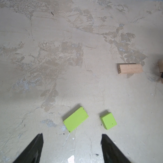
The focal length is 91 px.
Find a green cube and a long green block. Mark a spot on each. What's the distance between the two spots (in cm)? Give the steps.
Green cube: pixel (108, 121), depth ≈ 23.5 cm
Long green block: pixel (76, 119), depth ≈ 22.9 cm
Offset in the image plane ≈ 8.5 cm
Depth offset = 23.5 - 22.9 = 0.6 cm
Distance = √(offset in the image plane² + depth offset²) = √(8.5² + 0.6²) = 8.5 cm
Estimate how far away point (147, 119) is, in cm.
26.2
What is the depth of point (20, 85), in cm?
25.0
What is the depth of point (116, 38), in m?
0.33
